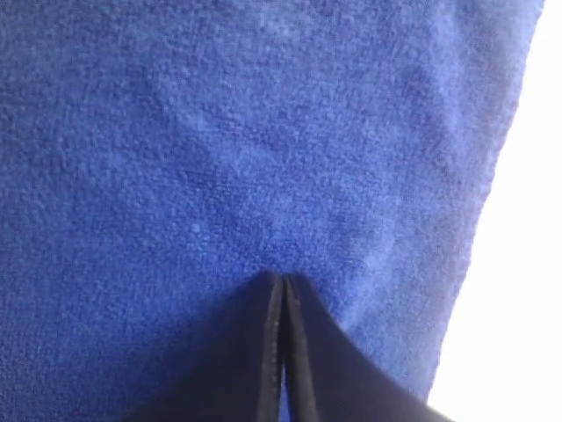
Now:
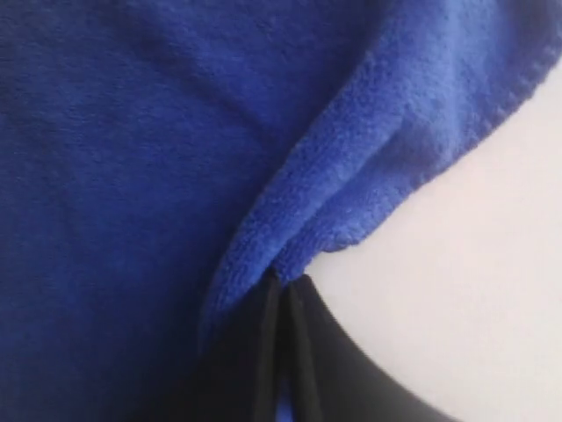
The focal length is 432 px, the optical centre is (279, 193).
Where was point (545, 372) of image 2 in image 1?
[511, 306]
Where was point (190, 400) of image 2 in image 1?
on the gripper
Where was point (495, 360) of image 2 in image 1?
[474, 299]
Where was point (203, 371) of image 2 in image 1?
on the gripper
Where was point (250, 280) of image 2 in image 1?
moved
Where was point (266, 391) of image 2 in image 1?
on the gripper
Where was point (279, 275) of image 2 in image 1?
on the gripper
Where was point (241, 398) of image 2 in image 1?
on the gripper
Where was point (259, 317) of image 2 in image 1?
on the gripper
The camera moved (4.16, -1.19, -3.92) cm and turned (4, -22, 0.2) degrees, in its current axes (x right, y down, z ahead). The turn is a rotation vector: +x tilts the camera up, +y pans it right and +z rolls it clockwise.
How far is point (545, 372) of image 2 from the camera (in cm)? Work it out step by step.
In image 1: (511, 306)
Lens distortion: small
Corrected for the turn = (511, 306) rotated by (-4, 22, -0.2) degrees = (811, 388)
Shift in x = 811 - 545 = 266 px
Pixels from centre = 811 - 279 = 532 px
Depth = (focal length * move right - pixels from centre * move ahead) / shift = (432 * 4.16 - 532 * (-3.92)) / 266 = (1797.12 - (-2085.44)) / 266 = 3882.56 / 266 = 14.6 cm
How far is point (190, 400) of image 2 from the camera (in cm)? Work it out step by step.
In image 1: it moves with the camera, so can't triangulate
Depth ~ 6.3 cm
